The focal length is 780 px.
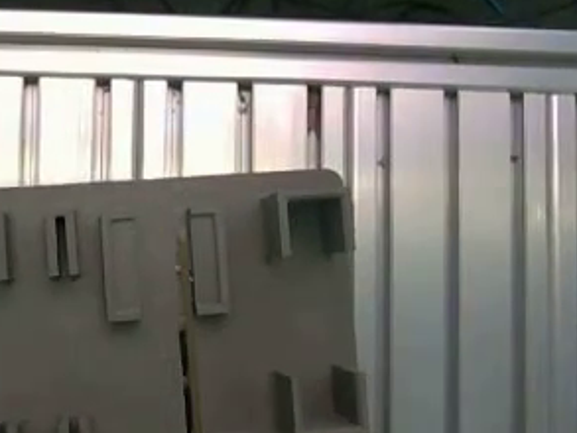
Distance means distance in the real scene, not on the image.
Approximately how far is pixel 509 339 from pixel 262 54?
0.21m

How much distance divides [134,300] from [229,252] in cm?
5.8

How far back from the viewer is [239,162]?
441mm

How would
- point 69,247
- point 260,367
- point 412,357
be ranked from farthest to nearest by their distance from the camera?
point 412,357, point 260,367, point 69,247

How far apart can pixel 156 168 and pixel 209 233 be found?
0.158 ft

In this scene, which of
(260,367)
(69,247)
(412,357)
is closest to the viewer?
(69,247)

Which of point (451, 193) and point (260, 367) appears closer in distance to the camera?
point (260, 367)

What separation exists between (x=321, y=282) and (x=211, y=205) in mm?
74

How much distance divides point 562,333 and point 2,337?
0.32 m

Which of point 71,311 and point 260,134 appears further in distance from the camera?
point 260,134

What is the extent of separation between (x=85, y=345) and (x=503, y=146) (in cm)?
26.4

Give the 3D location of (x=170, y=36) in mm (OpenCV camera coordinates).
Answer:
(-66, -101, 434)

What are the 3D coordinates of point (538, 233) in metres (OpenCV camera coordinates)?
(0.141, 0.010, 0.476)

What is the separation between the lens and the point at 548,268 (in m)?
0.48

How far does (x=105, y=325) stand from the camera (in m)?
0.41

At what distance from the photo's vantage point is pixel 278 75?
0.45 m

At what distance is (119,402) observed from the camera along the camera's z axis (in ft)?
1.33

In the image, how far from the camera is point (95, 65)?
1.394ft

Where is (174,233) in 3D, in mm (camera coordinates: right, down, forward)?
(-62, 9, 418)

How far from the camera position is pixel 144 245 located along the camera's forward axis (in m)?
0.41

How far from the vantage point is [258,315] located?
42.7 centimetres

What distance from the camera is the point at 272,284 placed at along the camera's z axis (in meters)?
0.43

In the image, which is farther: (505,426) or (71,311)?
(505,426)
